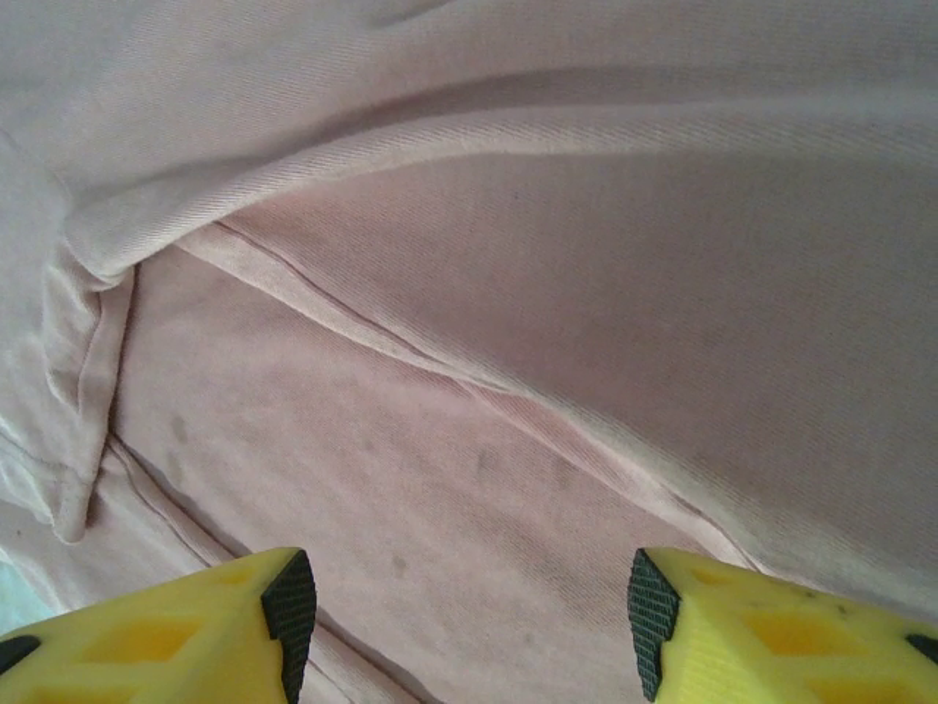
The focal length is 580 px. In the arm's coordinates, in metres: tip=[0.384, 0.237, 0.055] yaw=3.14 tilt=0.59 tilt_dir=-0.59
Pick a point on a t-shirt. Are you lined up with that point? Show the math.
T-shirt: at (484, 367)
Going straight down, the gripper lands at: (561, 492)
Gap right in the image ≈ -0.019 m
Gap up in the image ≈ 0.027 m
Image right, in the arm's axes = (cos(yaw), sin(yaw)) = (cos(3.14), sin(3.14)) = (-1.000, 0.002)
Image up, in the arm's axes = (-sin(yaw), cos(yaw)) = (-0.002, -1.000)
Move = gap right × image right + gap up × image up = -0.019 × (-1.000, 0.002) + 0.027 × (-0.002, -1.000) = (0.019, -0.027) m
Target = tip + move = (0.384, 0.237) + (0.019, -0.027) = (0.403, 0.210) m
Distance to move = √(0.019² + (-0.027)²) = 0.033 m
Lined up (within 0.02 m)? 0.033 ≥ 0.02, so no
